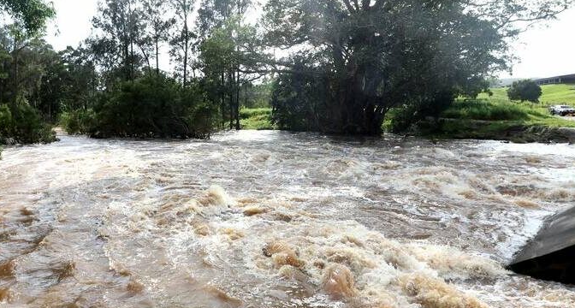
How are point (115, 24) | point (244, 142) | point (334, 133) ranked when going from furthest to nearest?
point (115, 24) → point (334, 133) → point (244, 142)

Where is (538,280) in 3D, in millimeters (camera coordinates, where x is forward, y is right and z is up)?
(4368, 2686, -1350)

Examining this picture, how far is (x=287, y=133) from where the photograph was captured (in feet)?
105

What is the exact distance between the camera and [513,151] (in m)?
16.4

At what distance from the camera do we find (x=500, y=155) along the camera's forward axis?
15262mm

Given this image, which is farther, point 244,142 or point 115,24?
point 115,24

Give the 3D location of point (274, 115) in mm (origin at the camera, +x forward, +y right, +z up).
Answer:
(36797, -1250, 3612)

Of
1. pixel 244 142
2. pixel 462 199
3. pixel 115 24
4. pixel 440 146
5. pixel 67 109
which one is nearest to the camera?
pixel 462 199

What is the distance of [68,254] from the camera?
189 inches

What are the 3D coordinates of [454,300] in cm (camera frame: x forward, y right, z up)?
(373, 153, -135)

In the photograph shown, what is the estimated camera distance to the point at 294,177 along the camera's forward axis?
34.7ft

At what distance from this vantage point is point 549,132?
67.9 feet

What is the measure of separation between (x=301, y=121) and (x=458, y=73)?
13.0m

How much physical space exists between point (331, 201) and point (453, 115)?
2319 cm

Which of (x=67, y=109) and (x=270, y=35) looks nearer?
(x=270, y=35)

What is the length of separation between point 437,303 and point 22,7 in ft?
35.8

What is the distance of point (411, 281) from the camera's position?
4.12 meters

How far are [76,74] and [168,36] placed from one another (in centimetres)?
2369

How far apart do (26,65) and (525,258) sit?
5003 cm

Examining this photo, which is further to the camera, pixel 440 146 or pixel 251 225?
pixel 440 146

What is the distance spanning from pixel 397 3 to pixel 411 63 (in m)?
3.48

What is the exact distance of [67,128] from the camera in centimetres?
3072

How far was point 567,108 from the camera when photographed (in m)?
34.4
